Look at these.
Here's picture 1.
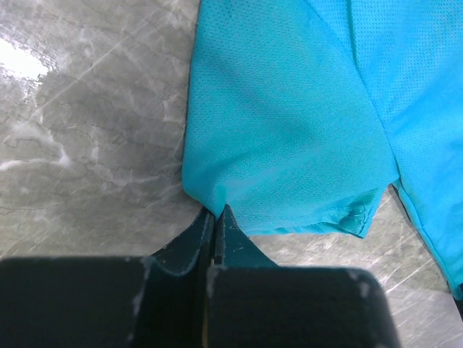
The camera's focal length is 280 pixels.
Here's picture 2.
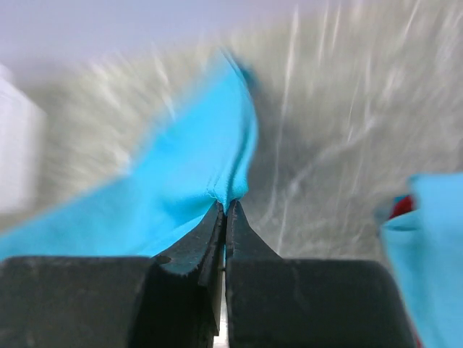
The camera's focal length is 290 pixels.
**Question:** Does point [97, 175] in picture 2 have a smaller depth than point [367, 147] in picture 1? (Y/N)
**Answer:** N

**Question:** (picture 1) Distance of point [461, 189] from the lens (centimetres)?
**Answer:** 25

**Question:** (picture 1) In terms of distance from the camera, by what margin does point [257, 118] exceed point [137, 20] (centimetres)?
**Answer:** 4

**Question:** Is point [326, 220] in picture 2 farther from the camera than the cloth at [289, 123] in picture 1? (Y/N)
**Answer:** Y

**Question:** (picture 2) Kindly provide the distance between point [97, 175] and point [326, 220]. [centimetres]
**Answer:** 37

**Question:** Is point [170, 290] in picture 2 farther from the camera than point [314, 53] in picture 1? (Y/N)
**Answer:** N

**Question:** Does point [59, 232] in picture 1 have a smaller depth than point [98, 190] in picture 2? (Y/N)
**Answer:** Y

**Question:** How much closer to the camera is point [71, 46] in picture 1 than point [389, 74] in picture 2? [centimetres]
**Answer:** 30

